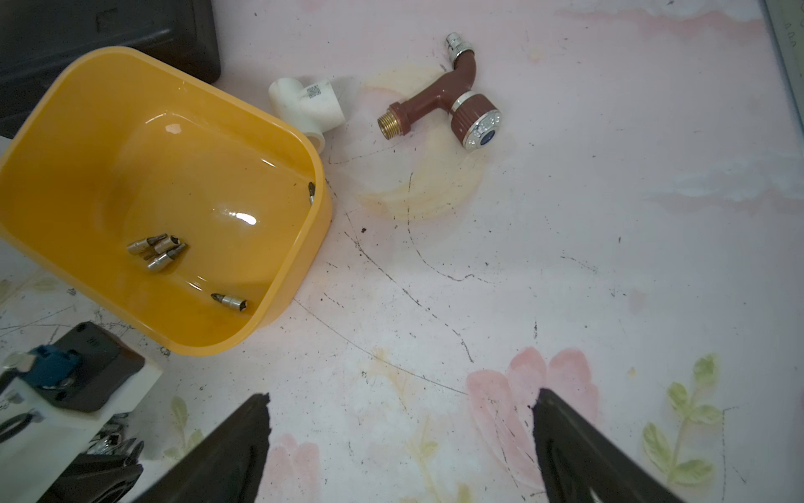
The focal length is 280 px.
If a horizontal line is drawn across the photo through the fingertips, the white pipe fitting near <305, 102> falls above it.
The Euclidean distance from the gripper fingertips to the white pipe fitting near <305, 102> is 235mm.
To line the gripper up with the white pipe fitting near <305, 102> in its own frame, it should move 82mm left and 82mm up.
